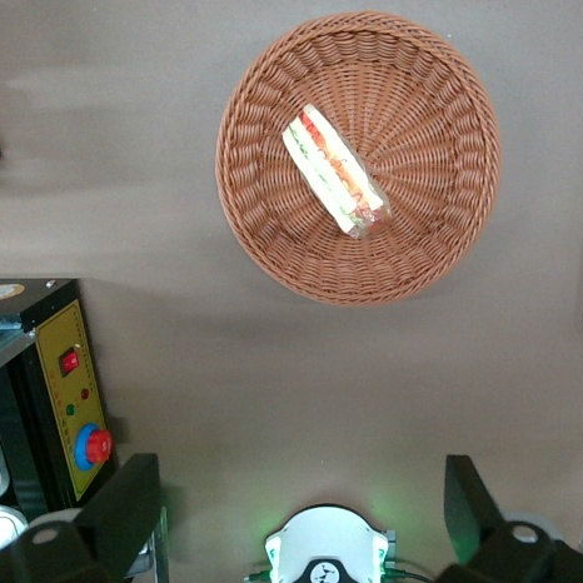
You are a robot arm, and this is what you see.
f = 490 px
**In the image, to point at the sandwich, up or down for the end effector?**
up

**How far left or right of the fingertips is the sandwich in m?**
right: 0.008

**Distance the end effector must still advance to draw level with the sandwich in m?**
0.336

